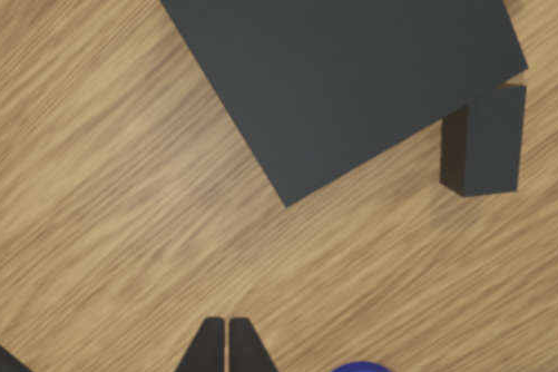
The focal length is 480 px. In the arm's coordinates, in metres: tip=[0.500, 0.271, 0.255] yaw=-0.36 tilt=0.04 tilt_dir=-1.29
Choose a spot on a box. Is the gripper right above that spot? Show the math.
Box: at (340, 51)
Going straight down, the gripper lands at: (219, 113)
Gap right in the image ≈ 0.079 m
Gap up in the image ≈ 0.053 m
Image right, in the arm's axes = (cos(yaw), sin(yaw)) = (cos(-0.36), sin(-0.36)) = (0.936, -0.352)
Image up, in the arm's axes = (-sin(yaw), cos(yaw)) = (0.352, 0.936)
Move = gap right · image right + gap up · image up = 0.079 · (0.936, -0.352) + 0.053 · (0.352, 0.936) = (0.093, 0.022) m
Goal = tip + move = (0.500, 0.271) + (0.093, 0.022) = (0.593, 0.293) m
Length of the move = √(0.093² + 0.022²) = 0.096 m
Lined up (within 0.02 m)? 0.096 ≥ 0.02, so no
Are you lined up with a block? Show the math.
Block: at (483, 143)
Going straight down, the gripper lands at: (219, 113)
Gap right in the image ≈ 0.216 m
Gap up in the image ≈ -0.017 m
Image right, in the arm's axes = (cos(yaw), sin(yaw)) = (cos(-0.36), sin(-0.36)) = (0.936, -0.352)
Image up, in the arm's axes = (-sin(yaw), cos(yaw)) = (0.352, 0.936)
Move = gap right · image right + gap up · image up = 0.216 · (0.936, -0.352) + (-0.017) · (0.352, 0.936) = (0.196, -0.092) m
Goal = tip + move = (0.500, 0.271) + (0.196, -0.092) = (0.696, 0.179) m
Length of the move = √(0.196² + (-0.092)²) = 0.217 m
Lined up (within 0.02 m)? 0.217 ≥ 0.02, so no
